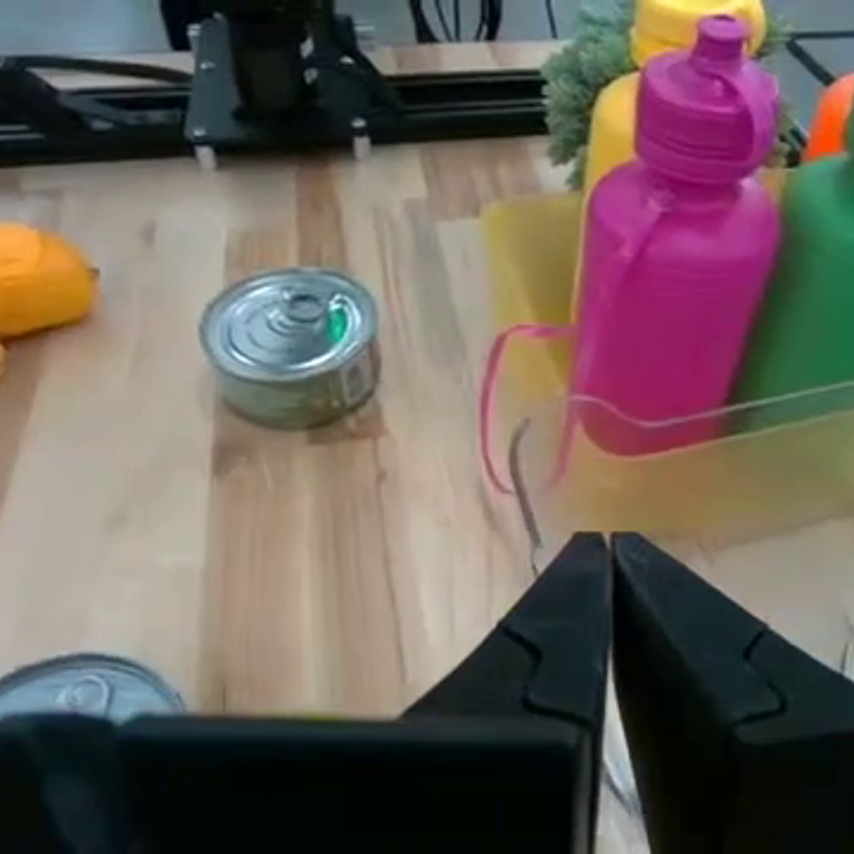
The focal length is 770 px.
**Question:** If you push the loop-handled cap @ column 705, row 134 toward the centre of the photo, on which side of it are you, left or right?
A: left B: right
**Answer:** B

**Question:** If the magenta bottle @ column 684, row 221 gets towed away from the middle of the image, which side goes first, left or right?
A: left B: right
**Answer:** B

